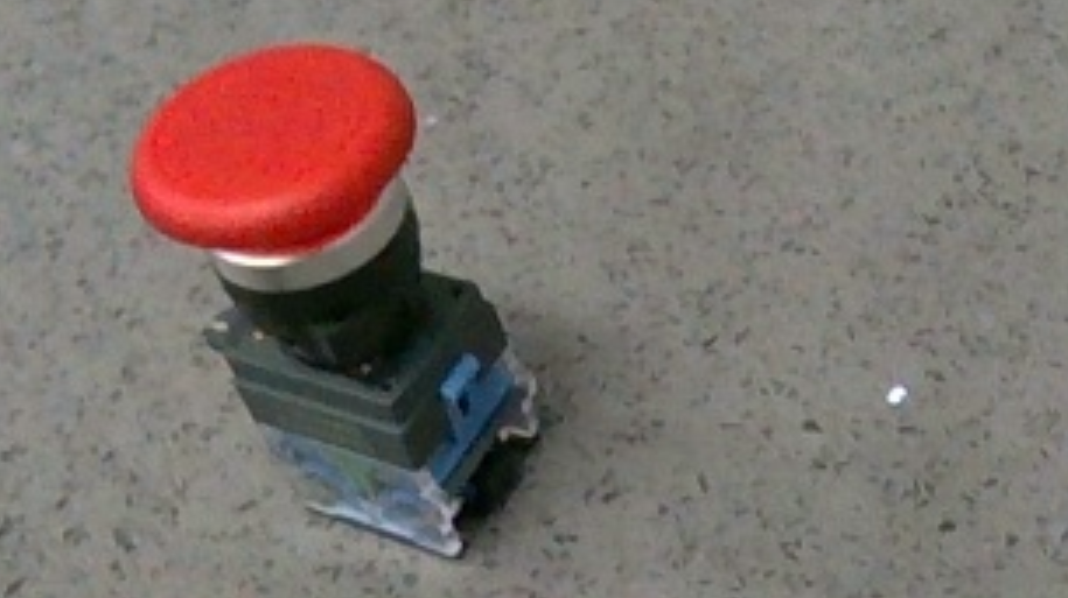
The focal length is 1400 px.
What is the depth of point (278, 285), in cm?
19.4
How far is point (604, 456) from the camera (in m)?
0.247
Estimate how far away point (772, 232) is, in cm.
27.7
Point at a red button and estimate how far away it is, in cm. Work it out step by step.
Location: (281, 141)
Edge pixels: (138, 150), (407, 150)
Span in the image = 407 - 138 = 269 px
Real span ~ 3.8 cm
Depth = focal length * real span / span in the image = 1400 * 3.8 / 269 = 19.8 cm
